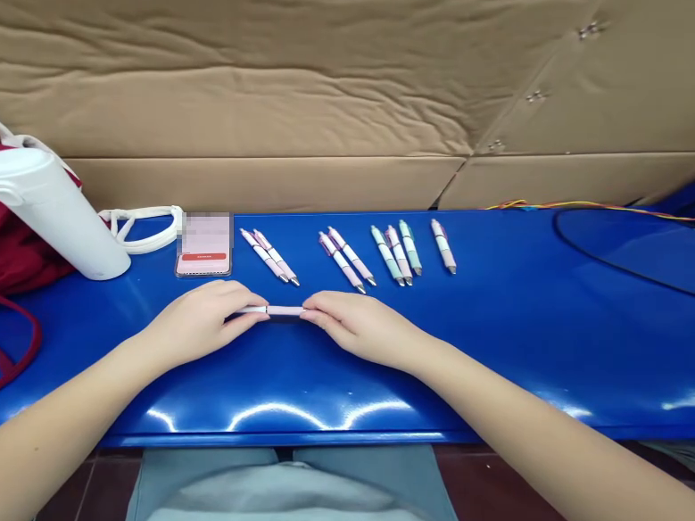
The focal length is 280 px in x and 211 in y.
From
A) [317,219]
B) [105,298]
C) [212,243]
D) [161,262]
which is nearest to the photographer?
[105,298]

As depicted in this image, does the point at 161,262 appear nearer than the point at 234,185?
Yes

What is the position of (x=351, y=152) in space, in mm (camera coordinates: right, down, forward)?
(6, -208, 427)

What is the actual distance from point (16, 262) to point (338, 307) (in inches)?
14.11

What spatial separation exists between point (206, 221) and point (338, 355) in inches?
12.41

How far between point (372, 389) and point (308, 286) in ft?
0.500

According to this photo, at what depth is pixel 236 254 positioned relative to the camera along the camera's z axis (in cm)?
38.6

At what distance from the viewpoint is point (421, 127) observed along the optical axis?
0.432 m

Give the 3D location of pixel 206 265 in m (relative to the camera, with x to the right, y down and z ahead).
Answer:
(-0.188, 0.010, 0.352)

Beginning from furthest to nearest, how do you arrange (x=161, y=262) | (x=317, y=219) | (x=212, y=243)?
(x=317, y=219) > (x=212, y=243) > (x=161, y=262)

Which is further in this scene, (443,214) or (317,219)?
(443,214)

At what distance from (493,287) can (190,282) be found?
0.393 m

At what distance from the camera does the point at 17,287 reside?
22.8 cm

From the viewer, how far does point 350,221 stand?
49.6 cm

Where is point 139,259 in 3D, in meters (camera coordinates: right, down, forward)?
(-0.290, 0.001, 0.336)

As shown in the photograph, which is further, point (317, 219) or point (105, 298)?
point (317, 219)

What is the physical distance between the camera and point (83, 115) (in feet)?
0.849

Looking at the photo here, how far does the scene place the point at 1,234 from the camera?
0.630 ft

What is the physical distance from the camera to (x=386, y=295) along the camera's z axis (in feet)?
1.288

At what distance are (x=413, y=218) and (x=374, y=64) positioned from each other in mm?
299

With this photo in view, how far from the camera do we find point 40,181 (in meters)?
0.167

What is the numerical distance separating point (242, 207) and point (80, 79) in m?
0.296

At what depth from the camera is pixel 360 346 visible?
273mm
